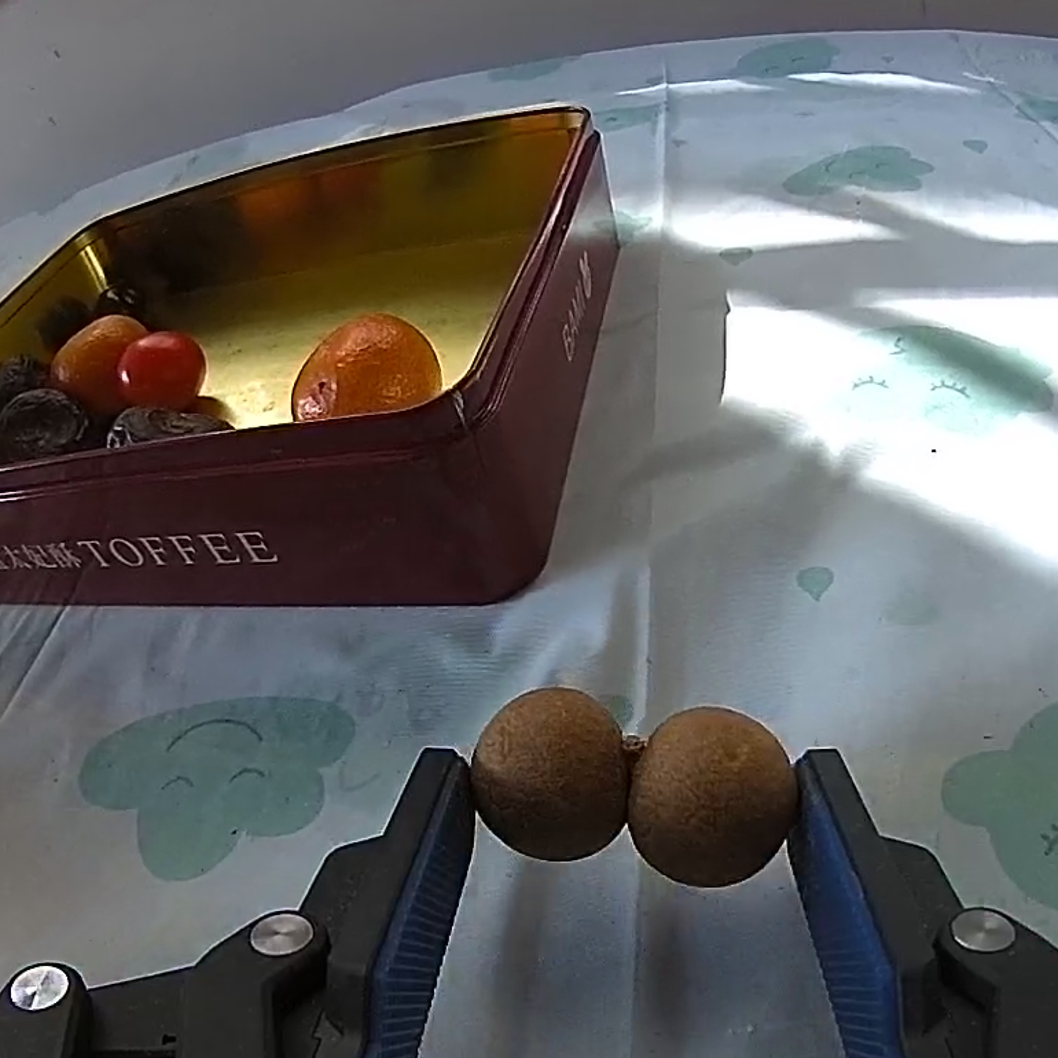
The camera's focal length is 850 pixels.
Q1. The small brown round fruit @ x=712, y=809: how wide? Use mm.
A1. About 22 mm.

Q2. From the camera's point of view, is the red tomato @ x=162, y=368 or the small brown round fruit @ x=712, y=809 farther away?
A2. The red tomato.

